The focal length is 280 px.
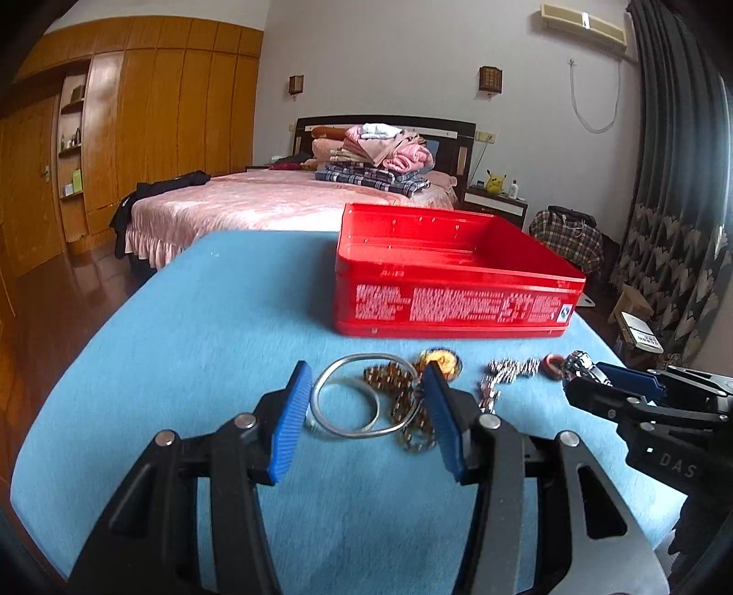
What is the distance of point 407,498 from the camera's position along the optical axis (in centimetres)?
11.8

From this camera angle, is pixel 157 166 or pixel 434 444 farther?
pixel 157 166

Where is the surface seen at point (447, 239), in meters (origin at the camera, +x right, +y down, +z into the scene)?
(0.125, -0.097, 0.428)

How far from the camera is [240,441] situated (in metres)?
0.061

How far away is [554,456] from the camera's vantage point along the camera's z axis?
5.5 centimetres

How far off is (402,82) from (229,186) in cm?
194.3

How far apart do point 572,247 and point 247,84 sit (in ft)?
13.364

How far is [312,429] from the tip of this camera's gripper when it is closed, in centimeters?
5.7

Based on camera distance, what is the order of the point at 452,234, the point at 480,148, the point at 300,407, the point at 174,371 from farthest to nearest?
1. the point at 480,148
2. the point at 452,234
3. the point at 174,371
4. the point at 300,407

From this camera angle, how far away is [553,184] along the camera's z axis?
6.036 feet

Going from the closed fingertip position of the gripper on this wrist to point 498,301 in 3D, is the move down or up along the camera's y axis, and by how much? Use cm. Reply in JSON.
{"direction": "up", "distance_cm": 3.4}

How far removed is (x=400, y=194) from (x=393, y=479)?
1391mm

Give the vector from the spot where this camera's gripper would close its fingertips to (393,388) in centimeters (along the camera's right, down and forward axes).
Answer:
(1.7, 2.3, 4.8)

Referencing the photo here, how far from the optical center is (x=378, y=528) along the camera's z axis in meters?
0.103

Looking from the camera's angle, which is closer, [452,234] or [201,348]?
[201,348]

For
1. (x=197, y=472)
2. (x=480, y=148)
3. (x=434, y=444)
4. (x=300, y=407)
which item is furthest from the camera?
(x=480, y=148)

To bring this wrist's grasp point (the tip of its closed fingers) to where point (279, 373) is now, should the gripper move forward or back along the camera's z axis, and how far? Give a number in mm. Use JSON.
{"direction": "forward", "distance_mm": 60}

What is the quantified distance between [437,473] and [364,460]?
41 millimetres

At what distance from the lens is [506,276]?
20.9 centimetres

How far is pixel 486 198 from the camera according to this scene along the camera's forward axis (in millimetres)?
1843

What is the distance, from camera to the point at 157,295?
0.263 metres

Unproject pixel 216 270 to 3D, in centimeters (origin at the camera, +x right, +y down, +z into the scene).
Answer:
(-19.5, -3.8, 32.5)

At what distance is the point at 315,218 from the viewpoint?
2.627ft

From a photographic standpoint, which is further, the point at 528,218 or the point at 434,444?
the point at 528,218

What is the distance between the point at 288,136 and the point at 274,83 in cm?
85.6

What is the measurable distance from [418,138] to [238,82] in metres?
2.929

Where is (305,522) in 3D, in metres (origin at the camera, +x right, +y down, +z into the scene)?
(-0.030, 0.107, 0.101)
